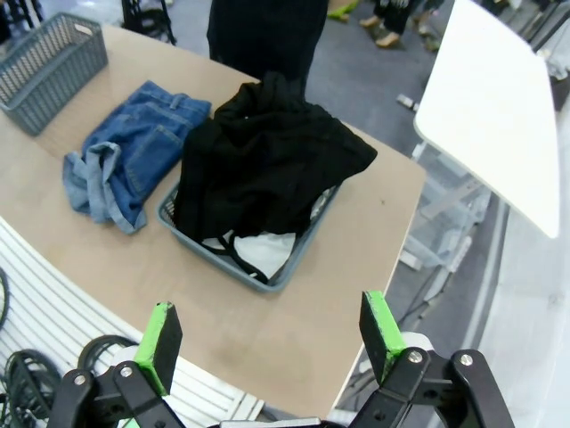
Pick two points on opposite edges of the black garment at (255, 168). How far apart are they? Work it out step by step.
Actual span ≈ 22.8 cm
Edges: (206, 120), (309, 221)
Apparent span = √((309 − 206)² + (221 − 120)²) = 144 px
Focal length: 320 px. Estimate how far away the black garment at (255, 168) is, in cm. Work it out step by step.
Distance from the camera = focal length × actual span ÷ apparent span = 320 × 22.8 ÷ 144 = 50.7 cm
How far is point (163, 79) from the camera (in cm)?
68.7
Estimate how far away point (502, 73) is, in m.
0.977
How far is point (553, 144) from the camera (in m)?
0.905
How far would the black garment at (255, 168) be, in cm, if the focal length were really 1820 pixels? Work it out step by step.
Distance from the camera = focal length × actual span ÷ apparent span = 1820 × 22.8 ÷ 144 = 288.2 cm
